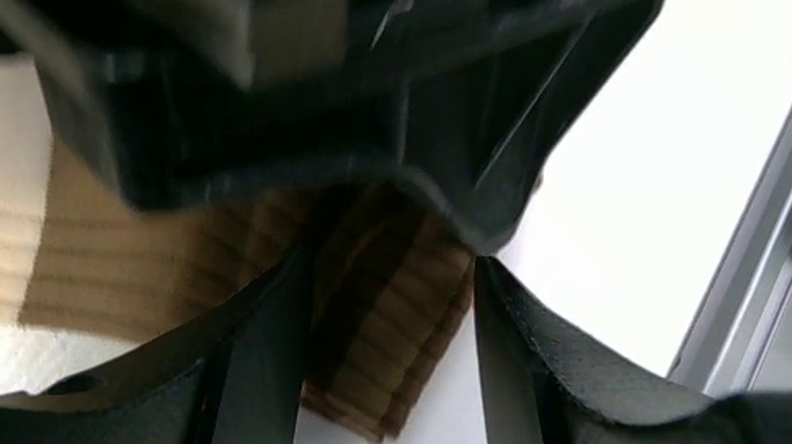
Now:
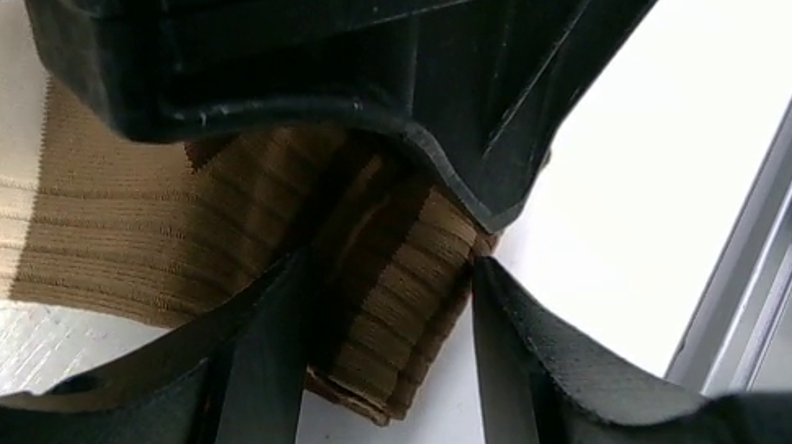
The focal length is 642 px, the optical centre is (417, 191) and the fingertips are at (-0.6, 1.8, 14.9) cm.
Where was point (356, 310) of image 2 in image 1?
[354, 333]
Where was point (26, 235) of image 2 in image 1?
[33, 264]
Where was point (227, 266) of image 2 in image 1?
[226, 292]
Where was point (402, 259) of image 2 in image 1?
[398, 284]
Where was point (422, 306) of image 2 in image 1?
[416, 330]
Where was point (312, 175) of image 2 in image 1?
[308, 203]
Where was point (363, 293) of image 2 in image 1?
[360, 316]
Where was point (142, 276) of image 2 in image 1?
[144, 303]
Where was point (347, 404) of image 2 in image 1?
[342, 422]
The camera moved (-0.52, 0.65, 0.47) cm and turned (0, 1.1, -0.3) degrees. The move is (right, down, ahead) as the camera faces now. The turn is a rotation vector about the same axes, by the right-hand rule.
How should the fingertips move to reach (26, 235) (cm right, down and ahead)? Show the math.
Same point in image 1: (33, 264)
Lens distortion: small
Without the rotation = (33, 264) rotated by (0, -1.1, 0.3) degrees = (16, 263)
Parallax in y = 263 - 235 = 28 px
Pixels from centre = 263 - 191 = 72 px
Depth = (focal length * move down - pixels from centre * move ahead) / parallax = (642 * 0.65 - 72 * 0.47) / 28 = (417.3 - 33.84) / 28 = 383.46 / 28 = 13.7 cm
Right of the camera = (x - centre x) * depth / focal length = (26 - 417) * 13.7 / 642 = -8.3 cm
Down from the camera = (y - centre y) * depth / focal length = (235 - 191) * 13.7 / 642 = 0.9 cm
Offset = (right, down, depth) - fingertips = (-8.3, 0.9, 13.7) - (-0.6, 1.8, 14.9) = (-7.7, -0.9, -1.2) cm
Between the fingers? no
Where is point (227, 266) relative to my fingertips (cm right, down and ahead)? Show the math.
Same point in image 1: (226, 292)
Lens distortion: small
Without the rotation = (226, 292) rotated by (0, -1.1, 0.3) degrees = (212, 292)
Parallax in y = 292 - 266 = 26 px
Pixels from centre = 292 - 191 = 101 px
Depth = (focal length * move down - pixels from centre * move ahead) / parallax = (642 * 0.65 - 101 * 0.47) / 26 = (417.3 - 47.47) / 26 = 369.83 / 26 = 14.2 cm
Right of the camera = (x - centre x) * depth / focal length = (227 - 417) * 14.2 / 642 = -4.2 cm
Down from the camera = (y - centre y) * depth / focal length = (266 - 191) * 14.2 / 642 = 1.7 cm
Offset = (right, down, depth) - fingertips = (-4.2, 1.7, 14.2) - (-0.6, 1.8, 14.9) = (-3.6, -0.1, -0.7) cm
Between the fingers? maybe
